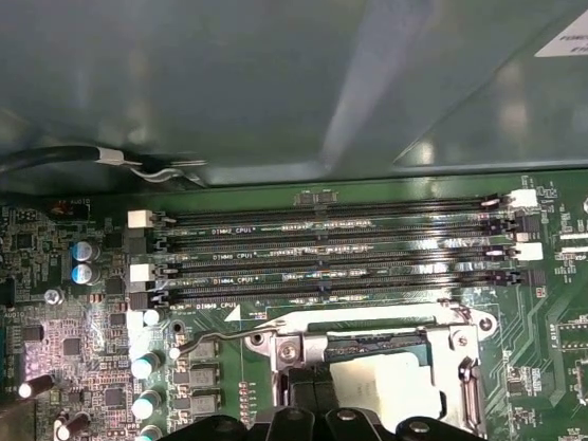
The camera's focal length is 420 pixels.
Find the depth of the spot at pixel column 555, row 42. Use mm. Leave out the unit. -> 74
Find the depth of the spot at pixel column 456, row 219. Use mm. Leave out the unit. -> 175
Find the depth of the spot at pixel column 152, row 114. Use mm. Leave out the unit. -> 105
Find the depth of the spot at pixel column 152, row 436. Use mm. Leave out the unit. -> 162
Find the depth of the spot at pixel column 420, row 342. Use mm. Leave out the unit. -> 167
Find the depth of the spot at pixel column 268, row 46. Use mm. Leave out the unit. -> 75
